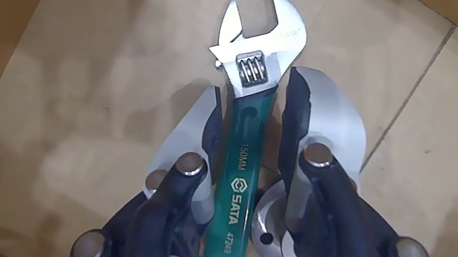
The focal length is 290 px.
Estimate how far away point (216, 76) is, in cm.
13.8
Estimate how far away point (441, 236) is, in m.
0.15
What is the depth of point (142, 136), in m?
0.14
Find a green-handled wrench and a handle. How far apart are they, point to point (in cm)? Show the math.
Green-handled wrench: pixel (256, 63), depth ≈ 13.0 cm
Handle: pixel (237, 188), depth ≈ 13.0 cm
Offset in the image plane ≈ 5.7 cm
Depth offset = 13.0 − 13.0 = 0.0 cm
Distance = √(offset in the image plane² + depth offset²) = √(5.7² + 0.0²) = 5.7 cm
